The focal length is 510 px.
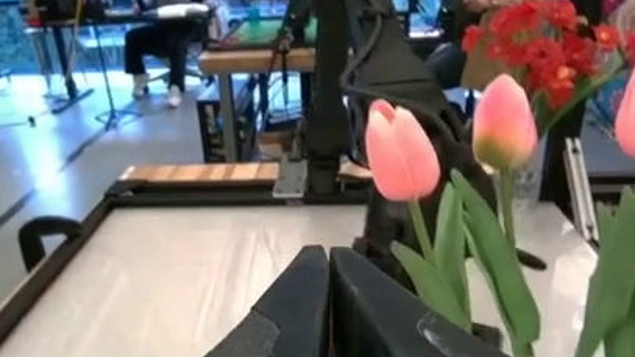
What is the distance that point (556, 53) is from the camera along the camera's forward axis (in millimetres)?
585

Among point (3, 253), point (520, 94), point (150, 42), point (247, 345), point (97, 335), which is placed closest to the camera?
point (247, 345)

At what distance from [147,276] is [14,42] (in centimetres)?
426.9

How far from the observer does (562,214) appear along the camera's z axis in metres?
0.78

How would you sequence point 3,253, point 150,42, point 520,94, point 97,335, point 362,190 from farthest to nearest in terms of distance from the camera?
1. point 150,42
2. point 3,253
3. point 362,190
4. point 97,335
5. point 520,94

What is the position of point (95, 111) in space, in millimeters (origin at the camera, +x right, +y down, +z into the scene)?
(-1850, -559, 4084)

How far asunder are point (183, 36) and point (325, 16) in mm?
3465

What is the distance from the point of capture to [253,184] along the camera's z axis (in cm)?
88.1

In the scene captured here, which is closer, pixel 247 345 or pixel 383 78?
pixel 247 345

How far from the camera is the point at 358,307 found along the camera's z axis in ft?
0.26

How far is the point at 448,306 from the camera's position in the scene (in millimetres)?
248

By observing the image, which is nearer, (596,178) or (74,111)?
(596,178)

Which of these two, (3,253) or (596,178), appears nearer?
(596,178)

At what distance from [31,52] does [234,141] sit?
291.3cm

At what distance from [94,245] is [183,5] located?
334.9cm

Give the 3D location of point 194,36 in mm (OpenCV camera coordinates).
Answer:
(-952, -1090, 3832)

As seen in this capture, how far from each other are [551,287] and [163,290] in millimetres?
474

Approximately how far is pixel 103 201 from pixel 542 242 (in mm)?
674

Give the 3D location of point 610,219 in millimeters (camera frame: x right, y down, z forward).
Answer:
(140, 20, 252)

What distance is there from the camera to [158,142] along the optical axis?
11.161 feet

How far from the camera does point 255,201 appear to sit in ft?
2.73

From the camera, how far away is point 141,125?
147.09 inches

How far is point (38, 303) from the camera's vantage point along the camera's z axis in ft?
1.97
